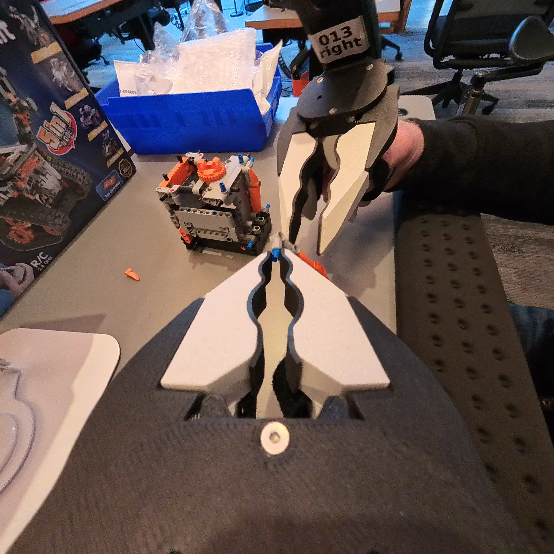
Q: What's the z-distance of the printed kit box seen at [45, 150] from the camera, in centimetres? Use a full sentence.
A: From where the picture was taken, the printed kit box seen at [45, 150] is about 29.8 cm away.
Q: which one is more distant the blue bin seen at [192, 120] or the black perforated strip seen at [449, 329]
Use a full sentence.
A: Between the blue bin seen at [192, 120] and the black perforated strip seen at [449, 329], the one lying at greater depth is the blue bin.
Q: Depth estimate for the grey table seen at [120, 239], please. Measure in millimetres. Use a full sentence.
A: The estimated depth of the grey table seen at [120, 239] from the camera is 346 mm.
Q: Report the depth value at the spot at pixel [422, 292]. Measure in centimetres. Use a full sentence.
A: In this image, the depth of the spot at pixel [422, 292] is roughly 23.3 cm.
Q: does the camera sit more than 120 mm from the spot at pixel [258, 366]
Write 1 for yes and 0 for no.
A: 0
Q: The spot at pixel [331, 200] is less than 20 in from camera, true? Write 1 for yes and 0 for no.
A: 1
